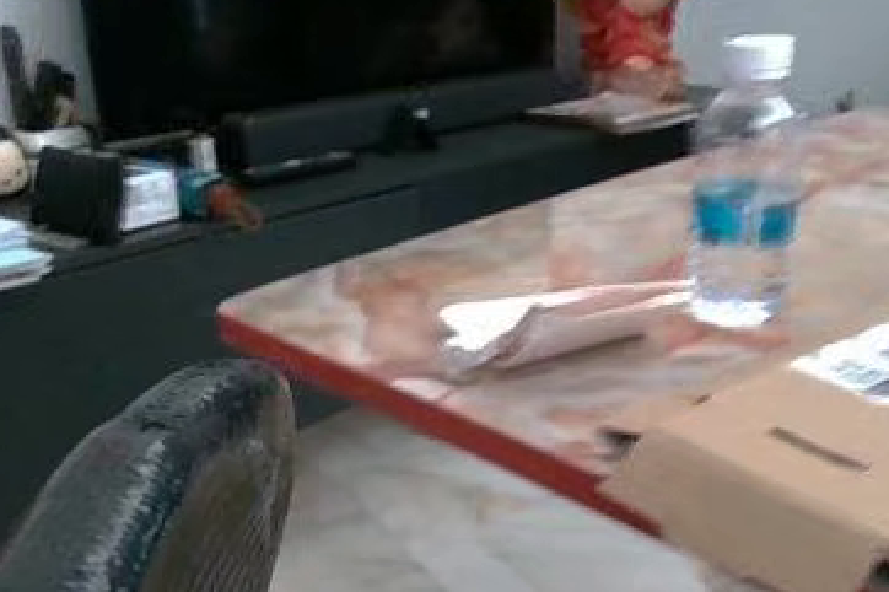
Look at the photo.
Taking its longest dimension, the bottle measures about 13.9 cm.
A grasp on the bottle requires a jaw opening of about 4.9 cm.
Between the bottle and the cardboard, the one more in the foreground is the cardboard.
